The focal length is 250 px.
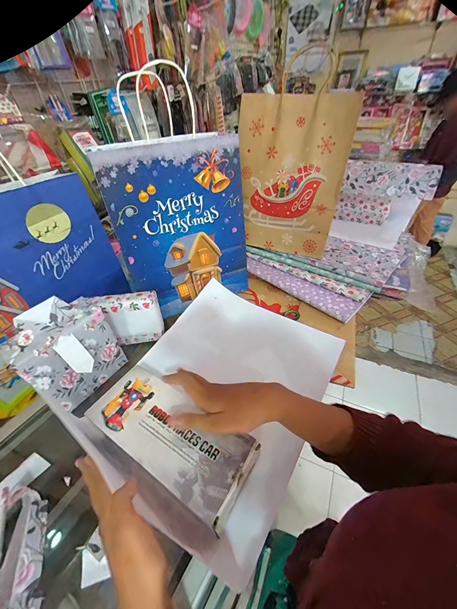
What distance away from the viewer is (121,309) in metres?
0.479

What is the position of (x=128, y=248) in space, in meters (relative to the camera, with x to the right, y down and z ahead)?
(-0.186, -0.103, 0.471)

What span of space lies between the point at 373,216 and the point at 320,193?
1.199ft

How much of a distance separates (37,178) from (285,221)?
0.541 metres

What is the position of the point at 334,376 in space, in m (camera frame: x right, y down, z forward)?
(0.185, 0.125, 0.441)

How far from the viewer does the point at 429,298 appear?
0.600 metres

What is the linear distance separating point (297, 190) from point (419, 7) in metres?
1.381

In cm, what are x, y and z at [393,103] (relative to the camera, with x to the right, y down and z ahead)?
(111.8, -136.4, 171.4)

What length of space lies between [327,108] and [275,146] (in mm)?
116

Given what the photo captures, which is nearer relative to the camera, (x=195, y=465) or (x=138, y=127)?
(x=195, y=465)

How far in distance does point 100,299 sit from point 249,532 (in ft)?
1.410

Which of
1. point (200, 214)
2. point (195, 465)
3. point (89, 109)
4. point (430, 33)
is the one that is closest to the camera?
point (195, 465)

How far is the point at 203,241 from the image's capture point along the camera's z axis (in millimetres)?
531

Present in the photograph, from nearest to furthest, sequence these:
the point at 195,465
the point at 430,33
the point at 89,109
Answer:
the point at 195,465 → the point at 89,109 → the point at 430,33

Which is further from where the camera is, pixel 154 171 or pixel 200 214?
pixel 200 214

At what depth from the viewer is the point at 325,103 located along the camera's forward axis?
482 mm

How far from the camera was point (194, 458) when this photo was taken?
29.5 cm

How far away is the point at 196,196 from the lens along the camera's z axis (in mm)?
478

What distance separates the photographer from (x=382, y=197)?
2.501ft

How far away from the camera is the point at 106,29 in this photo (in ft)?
1.816

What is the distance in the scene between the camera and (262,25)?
5.092 ft

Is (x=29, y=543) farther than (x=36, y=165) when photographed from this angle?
No

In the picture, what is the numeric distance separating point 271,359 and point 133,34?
2.581ft
